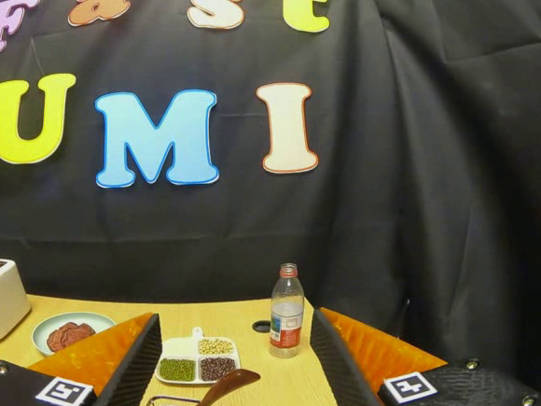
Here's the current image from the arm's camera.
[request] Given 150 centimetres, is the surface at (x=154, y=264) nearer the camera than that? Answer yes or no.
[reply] yes
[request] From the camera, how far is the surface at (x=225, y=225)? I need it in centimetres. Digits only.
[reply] 80.9
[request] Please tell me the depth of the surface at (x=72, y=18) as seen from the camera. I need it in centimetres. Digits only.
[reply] 63.9
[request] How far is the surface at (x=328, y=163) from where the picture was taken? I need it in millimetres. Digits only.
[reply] 851
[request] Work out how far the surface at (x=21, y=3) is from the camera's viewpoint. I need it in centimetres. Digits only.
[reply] 53.3
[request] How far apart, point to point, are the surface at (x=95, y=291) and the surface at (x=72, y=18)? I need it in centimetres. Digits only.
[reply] 101.3
